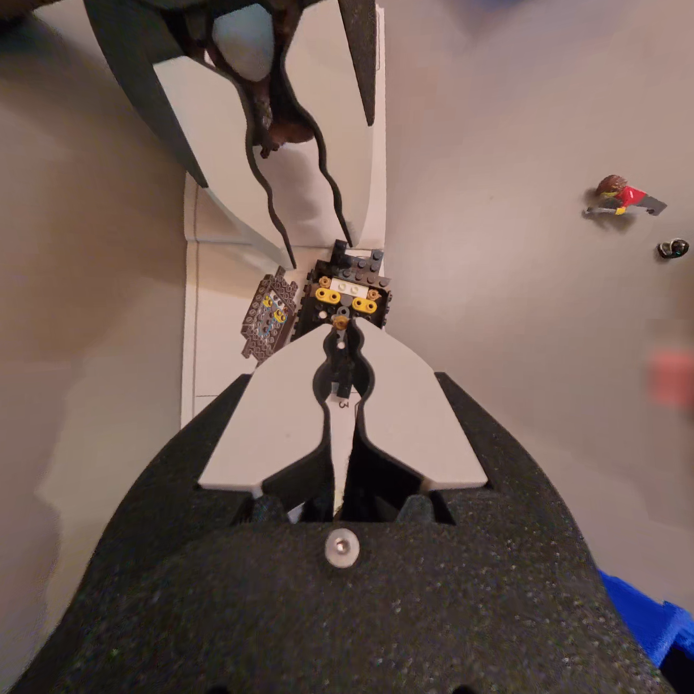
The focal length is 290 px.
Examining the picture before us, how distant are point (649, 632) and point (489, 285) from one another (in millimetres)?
176

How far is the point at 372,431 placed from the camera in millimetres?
75

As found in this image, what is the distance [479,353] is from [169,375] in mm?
203

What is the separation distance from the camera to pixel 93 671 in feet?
0.124

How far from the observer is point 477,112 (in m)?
0.216

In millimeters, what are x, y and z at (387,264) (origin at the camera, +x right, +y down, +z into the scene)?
(28, -57, 201)

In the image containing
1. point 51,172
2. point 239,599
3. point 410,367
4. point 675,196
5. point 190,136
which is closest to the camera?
point 239,599

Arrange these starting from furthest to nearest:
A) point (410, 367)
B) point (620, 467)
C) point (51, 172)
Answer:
1. point (620, 467)
2. point (51, 172)
3. point (410, 367)

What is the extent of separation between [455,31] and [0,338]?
37.3 cm

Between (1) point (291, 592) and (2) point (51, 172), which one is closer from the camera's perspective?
(1) point (291, 592)

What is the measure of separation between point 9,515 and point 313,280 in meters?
0.221

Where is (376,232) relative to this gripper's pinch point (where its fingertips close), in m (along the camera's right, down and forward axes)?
(0.021, -0.069, 0.057)

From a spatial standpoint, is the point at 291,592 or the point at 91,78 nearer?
the point at 291,592

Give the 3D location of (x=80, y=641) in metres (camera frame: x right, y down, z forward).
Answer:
(-0.040, 0.044, 0.043)

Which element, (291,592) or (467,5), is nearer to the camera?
(291,592)

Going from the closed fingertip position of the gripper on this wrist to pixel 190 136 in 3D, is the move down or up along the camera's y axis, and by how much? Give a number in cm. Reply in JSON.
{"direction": "up", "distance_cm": 7.6}

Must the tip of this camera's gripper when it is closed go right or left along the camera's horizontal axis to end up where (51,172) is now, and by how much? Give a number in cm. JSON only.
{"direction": "left", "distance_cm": 18.5}

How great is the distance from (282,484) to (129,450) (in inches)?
6.40

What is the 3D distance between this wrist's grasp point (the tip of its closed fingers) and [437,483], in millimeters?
92

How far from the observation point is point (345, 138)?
0.423ft

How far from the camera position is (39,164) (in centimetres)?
18.3

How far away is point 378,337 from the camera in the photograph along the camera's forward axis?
0.113 metres

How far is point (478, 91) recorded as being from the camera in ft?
0.714

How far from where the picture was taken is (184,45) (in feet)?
0.368

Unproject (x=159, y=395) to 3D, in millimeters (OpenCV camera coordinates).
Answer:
(-115, 30, 179)

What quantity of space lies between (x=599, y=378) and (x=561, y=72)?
23.6cm

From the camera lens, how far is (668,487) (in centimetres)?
20.6
